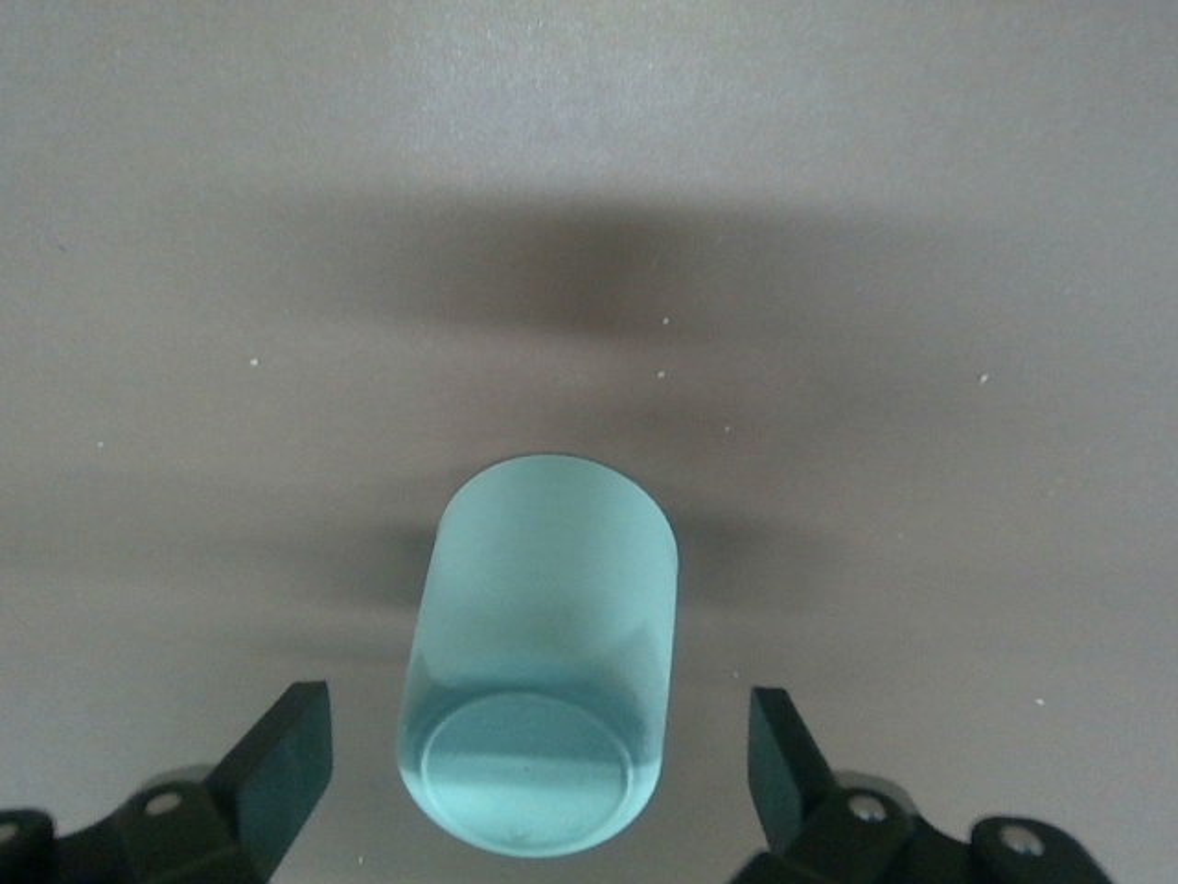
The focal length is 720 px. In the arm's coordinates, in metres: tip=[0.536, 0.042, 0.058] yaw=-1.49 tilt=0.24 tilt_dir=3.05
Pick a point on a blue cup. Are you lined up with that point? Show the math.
Blue cup: pixel (538, 682)
Going straight down, the gripper lands at: (546, 704)
Gap right in the image ≈ 0.001 m
Gap up in the image ≈ 0.022 m
Image right, in the arm's axes = (cos(yaw), sin(yaw)) = (cos(-1.49), sin(-1.49)) = (0.081, -0.997)
Image up, in the arm's axes = (-sin(yaw), cos(yaw)) = (0.997, 0.081)
Move = gap right × image right + gap up × image up = 0.001 × (0.081, -0.997) + 0.022 × (0.997, 0.081) = (0.022, 0.001) m
New position = tip + move = (0.536, 0.042) + (0.022, 0.001) = (0.558, 0.043) m
Distance to move = √(0.022² + 0.001²) = 0.022 m
Lined up (within 0.02 m)? 0.022 ≥ 0.02, so no
